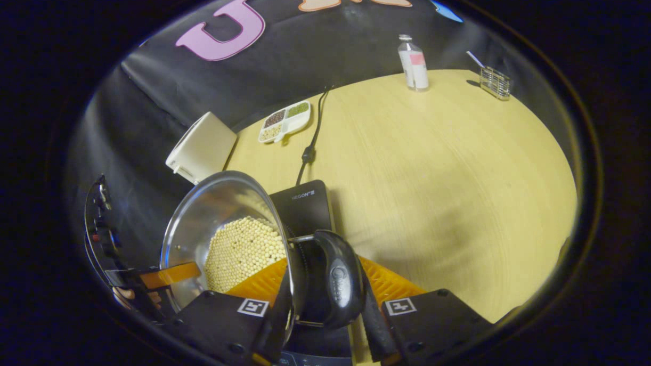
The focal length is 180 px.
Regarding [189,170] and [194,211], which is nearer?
[194,211]

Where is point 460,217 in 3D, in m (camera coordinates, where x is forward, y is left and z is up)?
(0.166, -0.173, -0.048)

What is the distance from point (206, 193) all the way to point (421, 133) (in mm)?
367

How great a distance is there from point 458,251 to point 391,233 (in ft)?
0.32

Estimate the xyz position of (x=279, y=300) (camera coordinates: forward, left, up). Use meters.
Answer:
(0.073, 0.026, -0.075)

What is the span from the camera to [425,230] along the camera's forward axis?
17.8 cm

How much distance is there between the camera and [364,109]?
349 millimetres

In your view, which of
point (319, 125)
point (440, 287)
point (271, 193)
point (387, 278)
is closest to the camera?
point (387, 278)

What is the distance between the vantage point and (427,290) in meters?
0.14

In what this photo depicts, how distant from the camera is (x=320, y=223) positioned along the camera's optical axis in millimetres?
184

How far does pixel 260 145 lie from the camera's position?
419mm

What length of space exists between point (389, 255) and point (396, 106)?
33.0 centimetres

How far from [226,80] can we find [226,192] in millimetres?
421

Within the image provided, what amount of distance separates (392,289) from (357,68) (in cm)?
57.6

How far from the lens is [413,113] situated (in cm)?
29.0

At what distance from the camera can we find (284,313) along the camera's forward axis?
0.218ft

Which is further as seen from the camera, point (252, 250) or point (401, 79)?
point (401, 79)

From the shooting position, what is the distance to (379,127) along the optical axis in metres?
0.30

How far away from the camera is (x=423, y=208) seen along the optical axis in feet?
0.64

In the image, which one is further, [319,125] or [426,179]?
[319,125]

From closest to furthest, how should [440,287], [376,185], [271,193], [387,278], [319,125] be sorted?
[387,278], [440,287], [376,185], [271,193], [319,125]

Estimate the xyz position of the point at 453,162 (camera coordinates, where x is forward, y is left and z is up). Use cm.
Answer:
(20.8, -19.6, 3.8)

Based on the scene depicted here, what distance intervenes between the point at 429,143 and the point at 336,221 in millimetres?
209
